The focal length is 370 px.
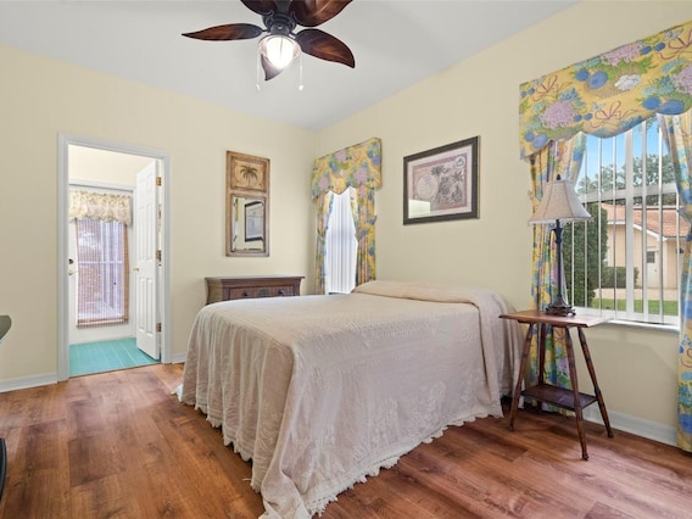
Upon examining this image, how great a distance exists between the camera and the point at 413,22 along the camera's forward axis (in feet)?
8.30

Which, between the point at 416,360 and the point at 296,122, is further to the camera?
the point at 296,122

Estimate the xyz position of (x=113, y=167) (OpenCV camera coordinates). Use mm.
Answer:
(-2965, -1174, 4558)

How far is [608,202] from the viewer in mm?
2323

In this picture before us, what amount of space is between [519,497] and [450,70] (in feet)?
9.92

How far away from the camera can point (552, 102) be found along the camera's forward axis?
2437mm

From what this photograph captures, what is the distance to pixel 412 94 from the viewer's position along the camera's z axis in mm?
3440

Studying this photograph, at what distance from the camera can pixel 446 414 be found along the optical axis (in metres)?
2.18

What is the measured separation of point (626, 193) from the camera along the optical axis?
7.38 ft

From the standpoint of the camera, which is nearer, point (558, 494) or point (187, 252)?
point (558, 494)

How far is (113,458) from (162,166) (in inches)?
104

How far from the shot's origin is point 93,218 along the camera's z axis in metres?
4.42

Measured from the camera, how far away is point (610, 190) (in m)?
2.31

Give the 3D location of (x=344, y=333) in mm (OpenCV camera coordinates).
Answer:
(-11, 346, 1717)

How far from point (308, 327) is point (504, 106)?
224cm

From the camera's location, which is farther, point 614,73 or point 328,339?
point 614,73

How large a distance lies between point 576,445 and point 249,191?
3567 mm

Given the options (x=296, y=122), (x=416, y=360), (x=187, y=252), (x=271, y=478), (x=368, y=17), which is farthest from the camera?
(x=296, y=122)

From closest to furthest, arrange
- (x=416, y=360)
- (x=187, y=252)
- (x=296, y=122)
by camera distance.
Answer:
(x=416, y=360)
(x=187, y=252)
(x=296, y=122)

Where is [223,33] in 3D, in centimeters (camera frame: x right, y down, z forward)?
(-72, -133, 213)

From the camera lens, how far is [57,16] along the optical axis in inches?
94.4

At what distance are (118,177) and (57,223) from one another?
192 centimetres

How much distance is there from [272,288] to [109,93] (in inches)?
90.6
